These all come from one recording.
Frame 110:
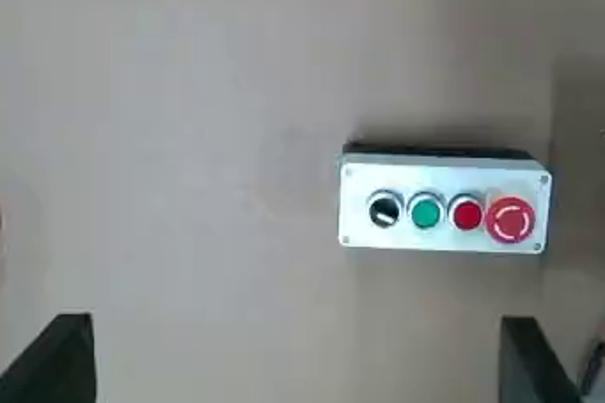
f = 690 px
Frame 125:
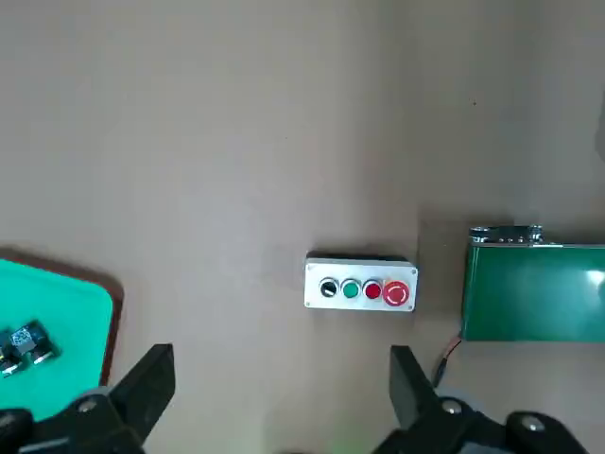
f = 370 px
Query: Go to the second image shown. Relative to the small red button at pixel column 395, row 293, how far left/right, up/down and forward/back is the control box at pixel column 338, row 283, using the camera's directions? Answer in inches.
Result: Left by 3.3 inches, up by 0.5 inches, forward by 0.5 inches.
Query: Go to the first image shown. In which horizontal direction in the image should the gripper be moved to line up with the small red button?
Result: Right.
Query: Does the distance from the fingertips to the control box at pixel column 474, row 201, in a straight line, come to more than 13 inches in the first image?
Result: Yep.
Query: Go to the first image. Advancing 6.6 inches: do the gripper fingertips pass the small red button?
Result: Nope.
